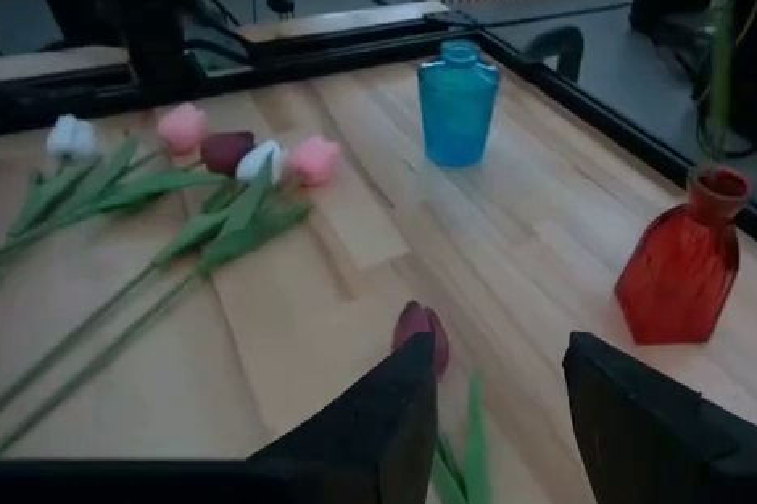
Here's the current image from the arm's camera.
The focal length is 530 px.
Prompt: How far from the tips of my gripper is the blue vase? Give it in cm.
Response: around 36.1 centimeters

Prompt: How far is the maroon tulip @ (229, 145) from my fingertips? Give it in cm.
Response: around 38.8 centimeters

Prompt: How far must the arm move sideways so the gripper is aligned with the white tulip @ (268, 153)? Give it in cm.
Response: 16.1 centimeters to the left

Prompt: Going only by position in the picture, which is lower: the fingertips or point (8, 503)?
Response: point (8, 503)

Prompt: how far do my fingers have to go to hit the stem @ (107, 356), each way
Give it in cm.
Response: 21.7 centimeters to the left, 10.3 centimeters down, 17.1 centimeters forward

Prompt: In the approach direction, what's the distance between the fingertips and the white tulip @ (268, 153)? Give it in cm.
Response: around 32.1 centimeters

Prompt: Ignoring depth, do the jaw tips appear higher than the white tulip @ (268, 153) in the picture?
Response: no

